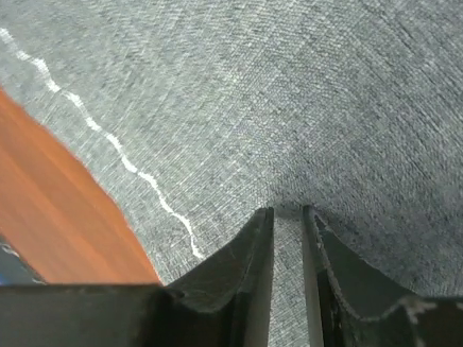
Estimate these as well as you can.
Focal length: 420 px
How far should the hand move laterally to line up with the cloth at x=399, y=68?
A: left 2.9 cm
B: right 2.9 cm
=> B
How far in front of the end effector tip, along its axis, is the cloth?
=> 0.6 cm
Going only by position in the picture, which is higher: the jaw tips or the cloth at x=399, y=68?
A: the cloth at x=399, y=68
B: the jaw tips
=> A
